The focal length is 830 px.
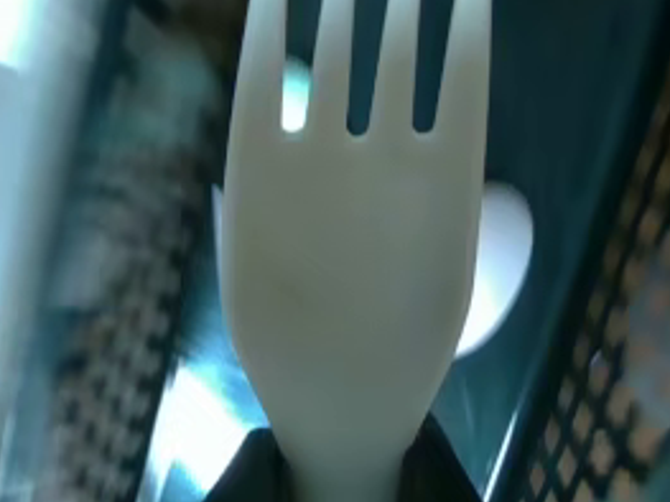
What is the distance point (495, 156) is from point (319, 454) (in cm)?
15.4

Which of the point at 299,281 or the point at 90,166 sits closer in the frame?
the point at 299,281

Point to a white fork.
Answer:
(357, 194)

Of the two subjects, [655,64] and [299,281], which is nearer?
[299,281]

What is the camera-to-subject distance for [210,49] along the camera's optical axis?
20.0cm

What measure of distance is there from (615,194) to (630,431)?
6.7 centimetres

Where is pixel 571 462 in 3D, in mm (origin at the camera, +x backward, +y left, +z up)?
(-208, -58, -52)

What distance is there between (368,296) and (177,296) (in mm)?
157

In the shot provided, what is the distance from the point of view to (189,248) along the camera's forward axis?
23.5cm

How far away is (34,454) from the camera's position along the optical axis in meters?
0.17

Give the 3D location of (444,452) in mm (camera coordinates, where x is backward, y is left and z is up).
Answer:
(-91, -12, -21)

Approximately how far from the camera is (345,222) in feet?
0.29

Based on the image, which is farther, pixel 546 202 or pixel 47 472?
pixel 546 202

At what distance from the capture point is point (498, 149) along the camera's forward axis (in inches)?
9.06

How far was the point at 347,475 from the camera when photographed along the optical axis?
3.64 inches

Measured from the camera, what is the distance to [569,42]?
22.3cm

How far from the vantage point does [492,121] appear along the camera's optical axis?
0.750 feet

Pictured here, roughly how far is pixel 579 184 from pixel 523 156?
1.7cm
